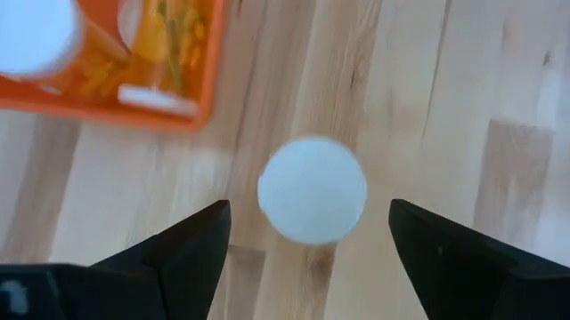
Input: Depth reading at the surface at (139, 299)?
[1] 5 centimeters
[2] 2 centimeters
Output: 1
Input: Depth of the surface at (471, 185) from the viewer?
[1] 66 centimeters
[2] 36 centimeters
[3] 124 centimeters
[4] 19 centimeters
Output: 4
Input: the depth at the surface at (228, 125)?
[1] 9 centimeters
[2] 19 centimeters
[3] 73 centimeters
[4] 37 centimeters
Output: 2
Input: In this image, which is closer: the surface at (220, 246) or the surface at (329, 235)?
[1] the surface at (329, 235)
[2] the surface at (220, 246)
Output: 2
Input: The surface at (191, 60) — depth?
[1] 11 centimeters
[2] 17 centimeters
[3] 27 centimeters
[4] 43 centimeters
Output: 2
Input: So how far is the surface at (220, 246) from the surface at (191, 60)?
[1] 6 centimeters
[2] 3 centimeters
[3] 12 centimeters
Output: 3
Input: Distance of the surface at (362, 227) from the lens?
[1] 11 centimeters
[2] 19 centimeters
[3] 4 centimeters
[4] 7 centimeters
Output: 2
